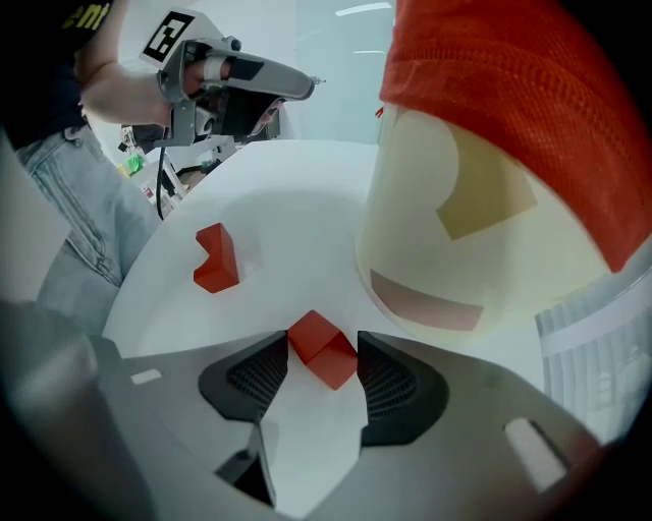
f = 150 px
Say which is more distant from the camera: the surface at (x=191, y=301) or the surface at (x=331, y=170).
The surface at (x=331, y=170)
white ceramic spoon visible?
No
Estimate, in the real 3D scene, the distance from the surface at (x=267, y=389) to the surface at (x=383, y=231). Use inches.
4.6in
